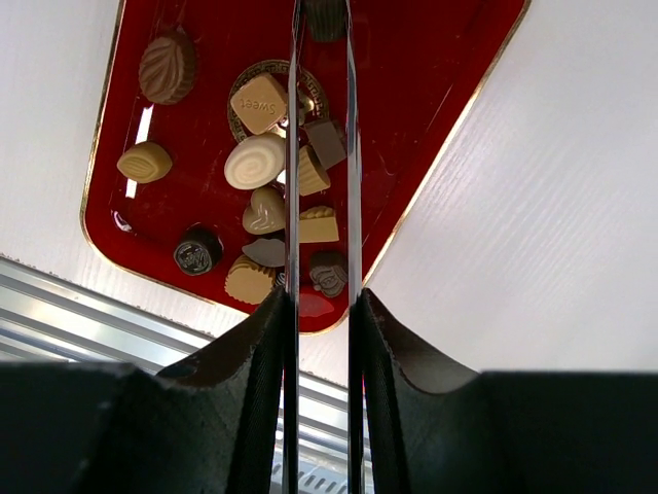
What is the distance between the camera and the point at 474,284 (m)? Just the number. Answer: 0.265
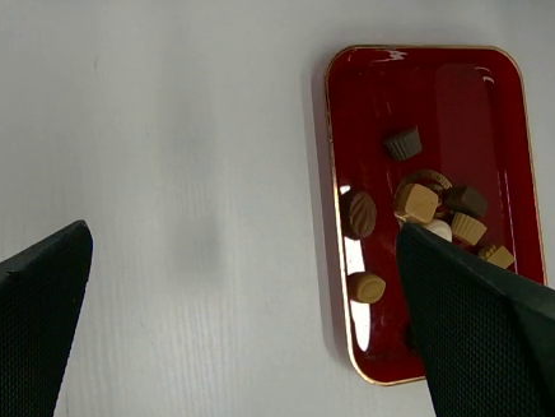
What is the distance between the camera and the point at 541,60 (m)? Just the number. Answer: 0.423
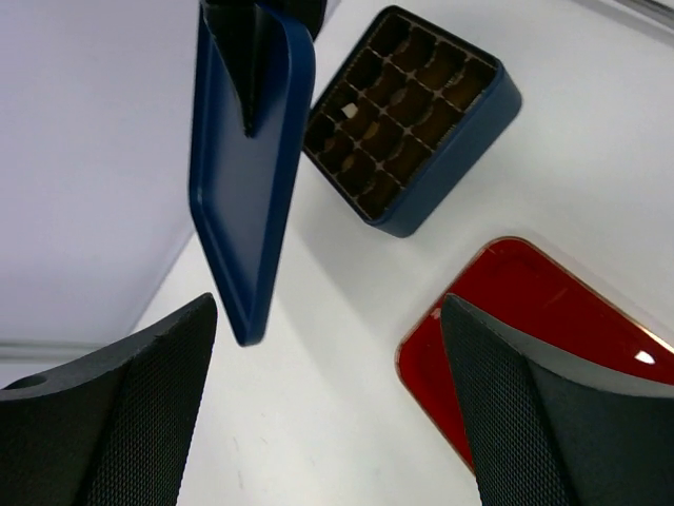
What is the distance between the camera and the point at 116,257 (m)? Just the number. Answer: 0.689
